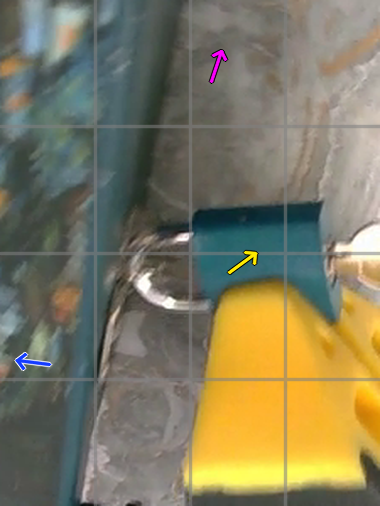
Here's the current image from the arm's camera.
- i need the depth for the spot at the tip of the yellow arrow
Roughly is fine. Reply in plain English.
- The distance from the camera to the spot at the tip of the yellow arrow is 0.12 meters.
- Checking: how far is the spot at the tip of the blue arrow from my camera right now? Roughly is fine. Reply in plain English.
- The distance between the lens and the spot at the tip of the blue arrow is 0.10 meters.
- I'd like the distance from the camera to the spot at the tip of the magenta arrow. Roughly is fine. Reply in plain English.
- The distance between the lens and the spot at the tip of the magenta arrow is 0.15 meters.
